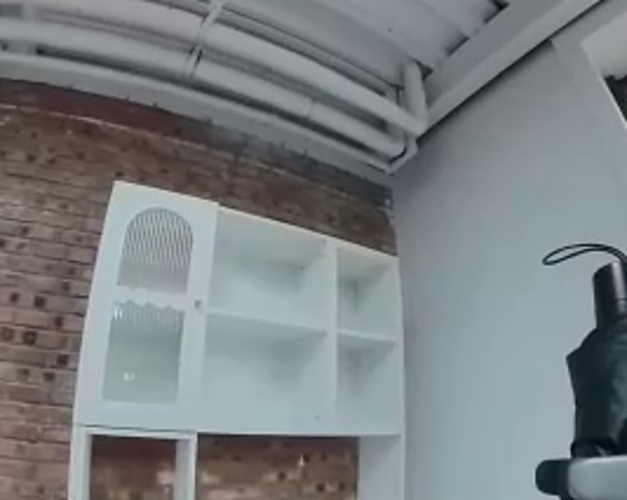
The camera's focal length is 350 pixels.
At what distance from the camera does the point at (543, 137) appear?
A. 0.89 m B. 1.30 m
B. 1.30 m
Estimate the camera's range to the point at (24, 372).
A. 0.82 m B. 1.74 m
A. 0.82 m
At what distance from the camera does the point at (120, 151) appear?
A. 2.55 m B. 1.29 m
B. 1.29 m
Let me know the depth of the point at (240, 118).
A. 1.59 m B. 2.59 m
A. 1.59 m
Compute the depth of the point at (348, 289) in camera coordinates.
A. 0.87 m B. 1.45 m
B. 1.45 m
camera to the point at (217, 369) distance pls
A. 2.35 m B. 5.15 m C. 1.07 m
C. 1.07 m
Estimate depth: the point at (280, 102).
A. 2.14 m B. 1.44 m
B. 1.44 m
